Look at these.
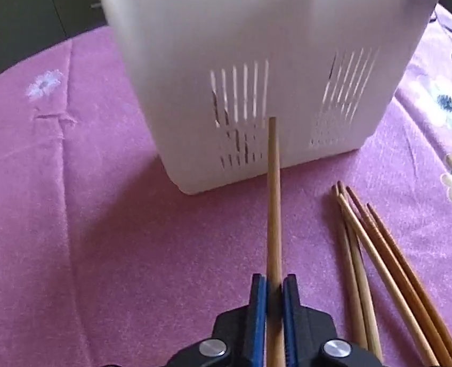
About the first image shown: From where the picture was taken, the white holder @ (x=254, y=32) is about 10.8 cm away.
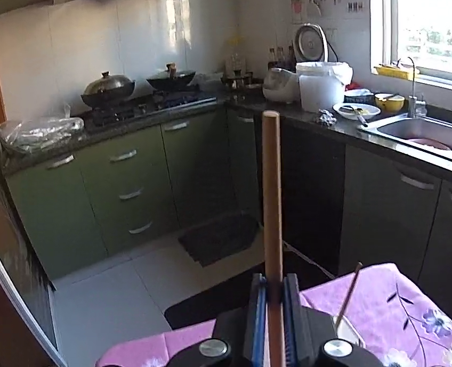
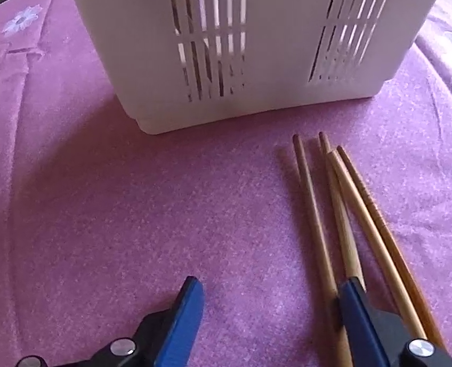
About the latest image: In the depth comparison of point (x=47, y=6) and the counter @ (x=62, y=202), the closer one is the counter @ (x=62, y=202).
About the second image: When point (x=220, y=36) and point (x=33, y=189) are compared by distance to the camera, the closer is point (x=33, y=189).
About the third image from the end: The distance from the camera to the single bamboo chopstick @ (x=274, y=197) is 13.9 cm.
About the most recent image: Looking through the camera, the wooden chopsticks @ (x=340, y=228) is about 13.3 cm away.
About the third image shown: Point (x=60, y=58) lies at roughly 19.2 cm from the camera.
